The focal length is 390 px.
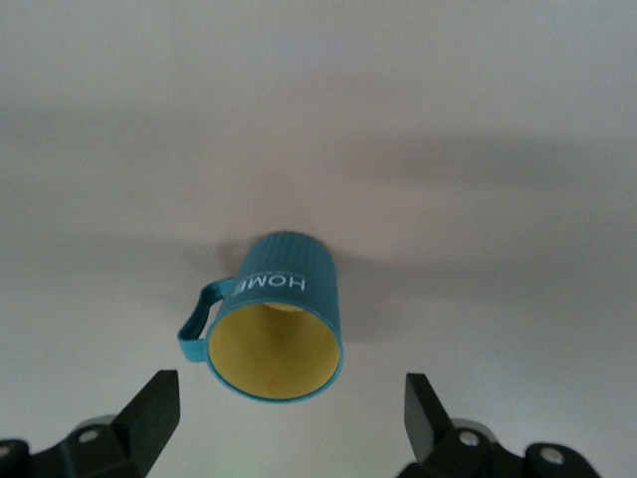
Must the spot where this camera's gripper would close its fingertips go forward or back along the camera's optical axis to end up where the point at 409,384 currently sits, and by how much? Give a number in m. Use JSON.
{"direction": "back", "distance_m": 0.025}

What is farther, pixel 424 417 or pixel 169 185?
pixel 169 185

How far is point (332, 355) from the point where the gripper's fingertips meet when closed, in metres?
0.085

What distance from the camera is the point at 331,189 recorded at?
283 mm

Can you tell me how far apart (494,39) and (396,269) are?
172 mm

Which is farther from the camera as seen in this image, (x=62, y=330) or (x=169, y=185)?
(x=62, y=330)

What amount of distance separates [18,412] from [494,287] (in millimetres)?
488

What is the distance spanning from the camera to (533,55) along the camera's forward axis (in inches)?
9.44

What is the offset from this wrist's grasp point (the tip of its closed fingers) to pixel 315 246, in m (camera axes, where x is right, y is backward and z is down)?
(0.006, -0.128, -0.055)

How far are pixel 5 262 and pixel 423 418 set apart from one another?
0.360m

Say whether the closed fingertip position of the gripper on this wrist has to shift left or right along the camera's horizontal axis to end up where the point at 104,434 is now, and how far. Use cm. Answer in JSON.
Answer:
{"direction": "left", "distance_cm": 5.0}

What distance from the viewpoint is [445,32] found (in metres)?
0.236

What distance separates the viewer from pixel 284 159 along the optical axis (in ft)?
0.900

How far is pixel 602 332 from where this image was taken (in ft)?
1.091

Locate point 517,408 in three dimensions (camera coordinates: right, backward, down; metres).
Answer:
(0.193, -0.376, 0.166)

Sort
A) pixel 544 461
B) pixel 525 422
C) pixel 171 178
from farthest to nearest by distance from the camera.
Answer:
pixel 525 422 > pixel 171 178 > pixel 544 461

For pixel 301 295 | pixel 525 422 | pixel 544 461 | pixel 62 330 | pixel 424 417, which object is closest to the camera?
pixel 544 461

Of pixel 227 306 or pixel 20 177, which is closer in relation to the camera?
pixel 227 306

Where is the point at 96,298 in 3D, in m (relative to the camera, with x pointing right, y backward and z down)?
(-0.196, -0.333, 0.050)

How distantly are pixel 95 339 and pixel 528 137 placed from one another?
0.397 metres

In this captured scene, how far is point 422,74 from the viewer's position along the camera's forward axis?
0.810 ft

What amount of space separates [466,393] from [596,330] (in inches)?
5.02

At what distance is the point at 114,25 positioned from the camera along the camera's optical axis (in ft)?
0.785

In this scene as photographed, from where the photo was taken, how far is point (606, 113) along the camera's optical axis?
253mm

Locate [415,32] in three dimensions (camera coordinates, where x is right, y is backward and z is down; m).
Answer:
(0.058, -0.236, -0.129)

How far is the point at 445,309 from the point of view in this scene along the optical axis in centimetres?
32.7

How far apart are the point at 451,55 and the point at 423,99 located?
0.099ft
